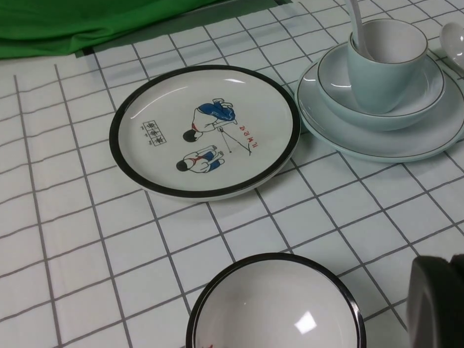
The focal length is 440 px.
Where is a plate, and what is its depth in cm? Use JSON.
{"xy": [205, 127], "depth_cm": 46.8}
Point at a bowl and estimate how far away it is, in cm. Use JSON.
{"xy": [275, 304], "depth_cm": 32.7}
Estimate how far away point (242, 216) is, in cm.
40.3
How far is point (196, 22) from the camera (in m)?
0.601
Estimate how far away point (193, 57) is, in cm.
55.5
